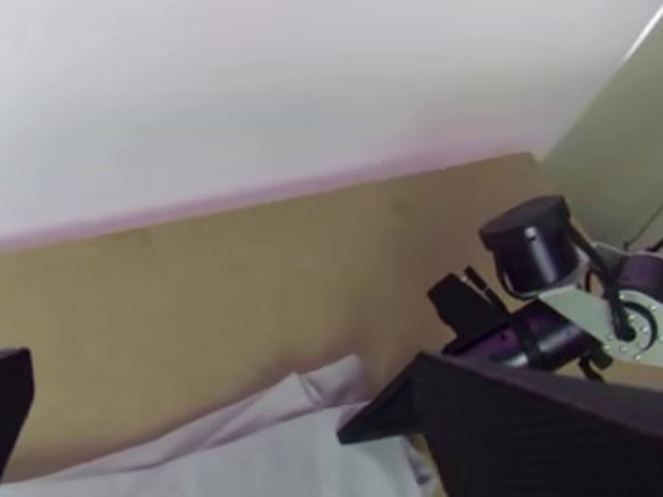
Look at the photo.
I'm wondering how far point (597, 164) is from point (529, 427). Measure in cm. Reply in plain English.

Around 148.1 centimeters, point to point.

closest to cam between point (332, 94) and point (529, 427)? Reply in plain English.

It looks like point (529, 427) is nearer.

Between point (616, 45) and point (470, 459), which is at greater depth? Reply in plain English.

Farther: point (616, 45)

how far apart point (616, 45) and point (470, 459)
Measure in cm. Reply in plain English.

They're about 95.4 centimeters apart.

Identify the one closer to the camera: point (58, 203) or point (457, 418). Reply in plain English.

Point (457, 418) is closer to the camera.

Could you work out the distance between point (457, 418) and point (332, 94)? Measure in cm. Reply in plain English.

My estimate is 50.2 centimeters.

Need depth of point (597, 164) from the camera. Measure in cm. Reply in plain English.

I'd estimate 141.0 centimeters.

